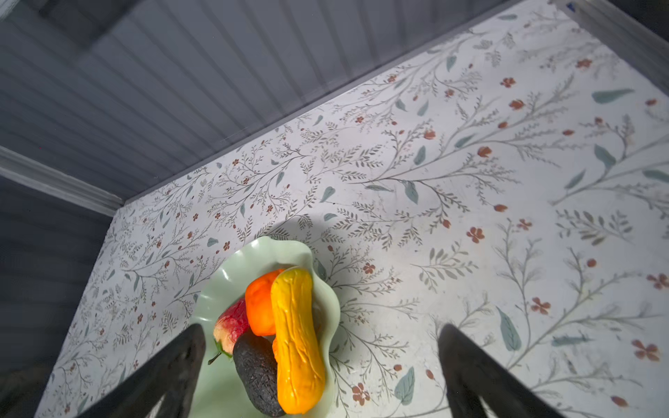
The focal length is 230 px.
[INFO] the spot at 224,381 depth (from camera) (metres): 0.303
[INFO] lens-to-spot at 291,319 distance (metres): 0.226
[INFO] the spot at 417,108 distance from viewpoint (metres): 0.373
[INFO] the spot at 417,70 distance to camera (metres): 0.406
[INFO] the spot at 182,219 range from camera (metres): 0.547
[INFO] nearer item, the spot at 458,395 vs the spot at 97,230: spot at 458,395
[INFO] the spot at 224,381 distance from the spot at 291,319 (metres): 0.166
